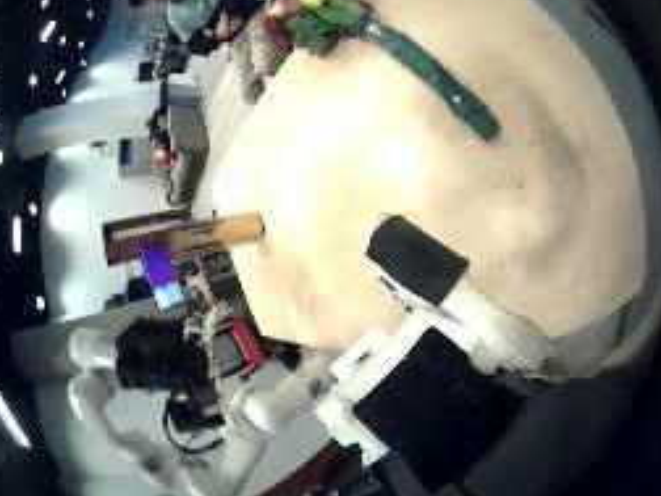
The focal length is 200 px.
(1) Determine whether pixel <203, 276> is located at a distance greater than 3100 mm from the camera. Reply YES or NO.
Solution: NO
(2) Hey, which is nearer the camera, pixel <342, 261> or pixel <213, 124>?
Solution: Pixel <342, 261>
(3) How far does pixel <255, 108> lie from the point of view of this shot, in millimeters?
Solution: 503 mm
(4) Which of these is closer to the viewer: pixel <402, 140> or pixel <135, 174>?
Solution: Pixel <402, 140>
